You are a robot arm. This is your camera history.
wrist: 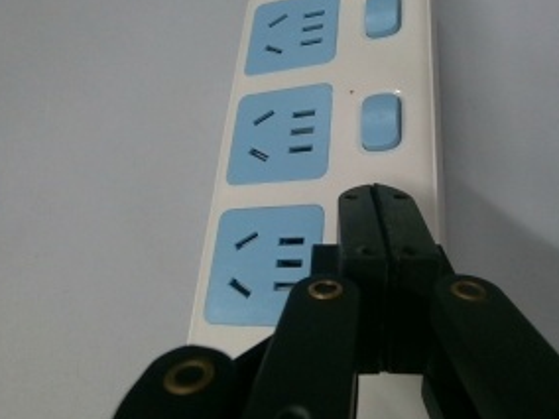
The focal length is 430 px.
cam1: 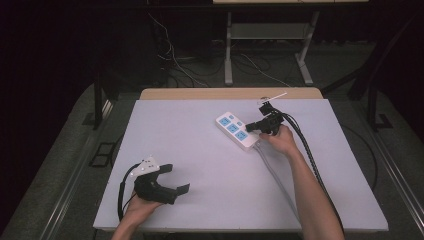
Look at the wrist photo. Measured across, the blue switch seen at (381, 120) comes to one centimetre.
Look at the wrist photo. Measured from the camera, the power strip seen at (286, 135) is fourteen centimetres away.
